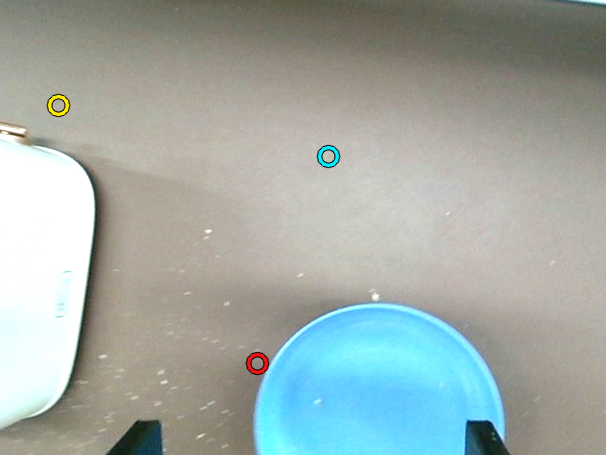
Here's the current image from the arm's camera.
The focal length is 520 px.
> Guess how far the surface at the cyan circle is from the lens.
around 44.3 centimetres
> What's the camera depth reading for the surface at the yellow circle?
around 48.0 centimetres
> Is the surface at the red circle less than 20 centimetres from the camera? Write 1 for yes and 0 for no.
0
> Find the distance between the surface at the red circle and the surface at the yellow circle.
around 29.1 centimetres
